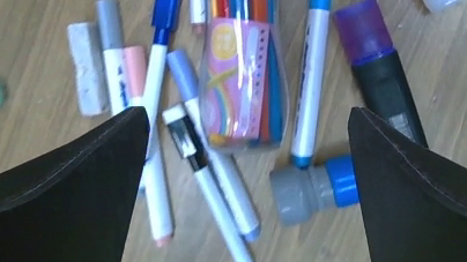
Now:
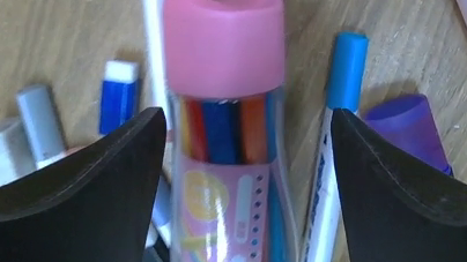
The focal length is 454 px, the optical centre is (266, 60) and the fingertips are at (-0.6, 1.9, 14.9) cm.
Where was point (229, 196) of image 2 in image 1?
[242, 41]
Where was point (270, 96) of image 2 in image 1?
out of view
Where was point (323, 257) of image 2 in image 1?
[309, 124]
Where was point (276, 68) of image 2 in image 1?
out of view
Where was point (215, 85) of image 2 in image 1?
out of view
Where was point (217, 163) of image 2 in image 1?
[235, 18]
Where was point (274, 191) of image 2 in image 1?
[272, 43]
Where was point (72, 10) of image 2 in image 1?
out of view
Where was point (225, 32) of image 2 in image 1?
out of view
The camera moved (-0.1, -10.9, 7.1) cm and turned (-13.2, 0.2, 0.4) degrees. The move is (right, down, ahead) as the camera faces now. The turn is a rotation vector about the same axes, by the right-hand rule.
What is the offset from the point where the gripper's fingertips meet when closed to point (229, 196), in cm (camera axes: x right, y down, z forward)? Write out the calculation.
Same point in image 1: (242, 41)
Lens distortion: small
Corrected for the turn = (242, 41) rotated by (13.2, -0.2, -0.4) degrees = (239, -67)
Parallax in y = -67 − 196 = -263 px
Pixels from centre = -67 − 60 = -127 px
Depth = (focal length × move down − pixels from centre × move ahead) / parallax = (454 × (-10.9) − (-127) × 7.1) / (-263) = (-4948.6 − (-901.7)) / (-263) = -4046.9 / (-263) = 15.4 cm
Right of the camera = (x − centre x) × depth / focal length = (229 − 266) × 15.4 / 454 = -1.3 cm
Down from the camera = (y − centre y) × depth / focal length = (196 − 60) × 15.4 / 454 = 4.6 cm
From the fingertips = (right, down, depth) − fingertips = (-1.3, 4.6, 15.4) − (-0.6, 1.9, 14.9) = (-0.7, 2.7, 0.5) cm
Between the fingers? no
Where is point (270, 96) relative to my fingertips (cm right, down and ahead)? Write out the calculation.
Same point in image 1: out of view, so can't triangulate
Depth by eye ≈ 15.2 cm
Right of the camera = (x − centre x) × depth / focal length = (270 − 266) × 15.2 / 454 = 0.1 cm
Down from the camera = (y − centre y) × depth / focal length = (96 − 60) × 15.2 / 454 = 1.2 cm
From the fingertips = (right, down, depth) − fingertips = (0.1, 1.2, 15.2) − (-0.6, 1.9, 14.9) = (0.7, -0.7, 0.3) cm
Between the fingers? maybe
